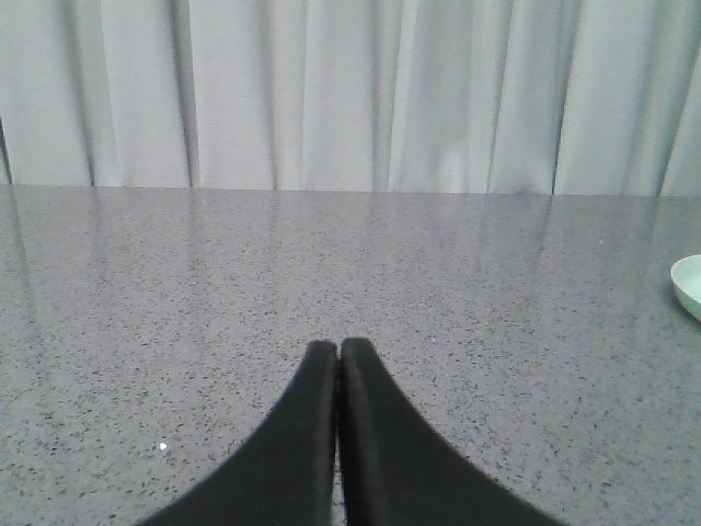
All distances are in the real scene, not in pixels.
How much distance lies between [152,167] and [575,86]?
0.58 metres

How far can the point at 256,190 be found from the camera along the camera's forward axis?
0.77 m

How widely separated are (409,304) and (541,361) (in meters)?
0.11

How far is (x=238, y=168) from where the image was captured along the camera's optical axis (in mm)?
756

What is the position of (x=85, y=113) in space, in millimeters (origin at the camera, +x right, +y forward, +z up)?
(-339, 738, 170)

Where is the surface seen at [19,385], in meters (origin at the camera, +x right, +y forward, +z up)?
(-0.192, 0.331, -0.089)

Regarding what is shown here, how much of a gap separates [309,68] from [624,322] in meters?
0.48

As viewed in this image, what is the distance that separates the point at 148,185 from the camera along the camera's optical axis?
0.76m

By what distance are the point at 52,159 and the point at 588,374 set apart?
70.6 cm

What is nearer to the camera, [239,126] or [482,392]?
[482,392]

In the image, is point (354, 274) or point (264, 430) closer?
point (264, 430)

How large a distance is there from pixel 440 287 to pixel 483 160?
35.8 centimetres

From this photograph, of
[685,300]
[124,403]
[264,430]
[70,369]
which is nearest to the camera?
[264,430]

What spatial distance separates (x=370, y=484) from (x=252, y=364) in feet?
0.97

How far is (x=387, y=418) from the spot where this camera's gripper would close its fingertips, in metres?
0.04

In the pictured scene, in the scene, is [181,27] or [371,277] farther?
[181,27]

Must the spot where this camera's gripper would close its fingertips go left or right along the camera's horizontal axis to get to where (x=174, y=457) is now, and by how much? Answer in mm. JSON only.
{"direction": "left", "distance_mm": 82}

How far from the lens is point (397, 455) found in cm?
7.4

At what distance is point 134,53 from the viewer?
696 millimetres

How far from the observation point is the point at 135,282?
470 mm

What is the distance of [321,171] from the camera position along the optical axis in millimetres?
762

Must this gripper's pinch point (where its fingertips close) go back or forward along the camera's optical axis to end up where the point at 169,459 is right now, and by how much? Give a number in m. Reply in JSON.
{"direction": "forward", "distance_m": 0.154}

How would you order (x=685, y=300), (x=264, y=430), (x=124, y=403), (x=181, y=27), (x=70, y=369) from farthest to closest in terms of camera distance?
(x=181, y=27)
(x=685, y=300)
(x=70, y=369)
(x=124, y=403)
(x=264, y=430)

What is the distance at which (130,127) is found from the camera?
2.388 ft

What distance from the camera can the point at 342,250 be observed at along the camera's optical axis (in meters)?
0.55

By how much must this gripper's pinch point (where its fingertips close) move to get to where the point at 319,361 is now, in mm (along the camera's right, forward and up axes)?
(-4, -16, 7)

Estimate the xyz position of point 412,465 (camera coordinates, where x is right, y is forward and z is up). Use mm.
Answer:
(10, 72, -30)
